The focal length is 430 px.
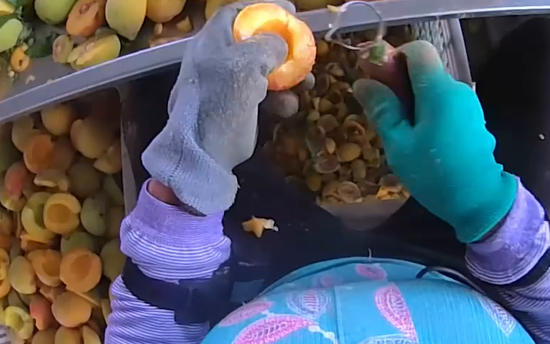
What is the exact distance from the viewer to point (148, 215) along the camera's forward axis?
282mm

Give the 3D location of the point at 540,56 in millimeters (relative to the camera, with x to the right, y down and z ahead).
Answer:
(266, -121, 365)

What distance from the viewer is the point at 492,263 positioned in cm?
25.2

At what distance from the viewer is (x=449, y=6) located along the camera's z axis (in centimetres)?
35.2

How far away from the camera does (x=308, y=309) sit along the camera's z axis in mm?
260

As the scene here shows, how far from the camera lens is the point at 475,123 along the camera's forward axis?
26.1 cm

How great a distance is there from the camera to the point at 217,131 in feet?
0.88

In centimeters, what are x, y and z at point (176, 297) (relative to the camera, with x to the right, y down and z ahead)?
(-7.2, 9.1, 30.0)

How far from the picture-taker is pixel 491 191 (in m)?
0.25

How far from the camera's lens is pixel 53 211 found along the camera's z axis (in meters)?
0.55

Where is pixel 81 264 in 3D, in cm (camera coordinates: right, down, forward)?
(-26.1, 12.1, 53.1)

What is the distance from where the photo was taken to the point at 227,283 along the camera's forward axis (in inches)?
13.25
